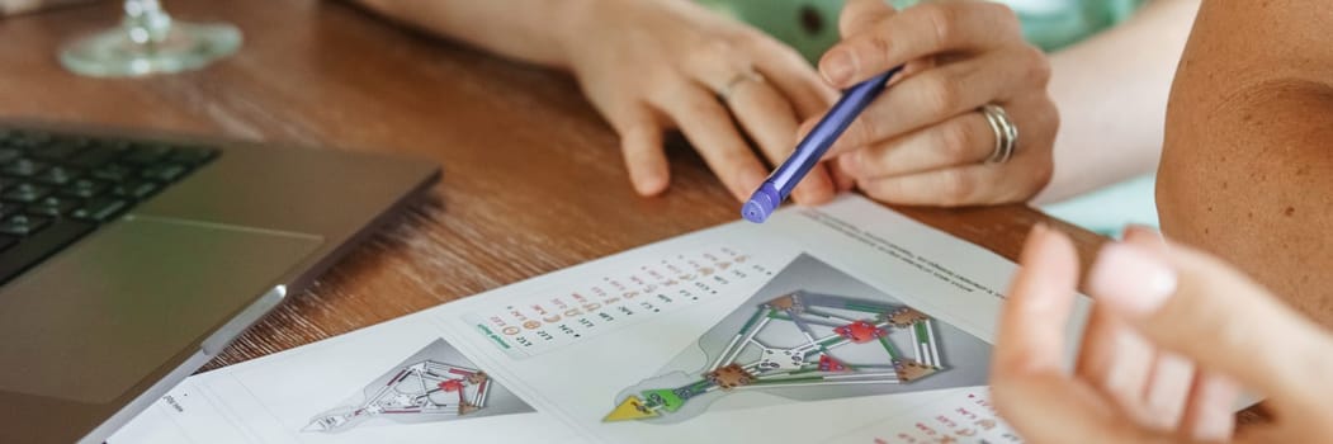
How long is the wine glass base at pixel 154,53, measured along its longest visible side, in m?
0.08 meters.
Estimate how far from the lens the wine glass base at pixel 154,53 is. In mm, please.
788 millimeters.
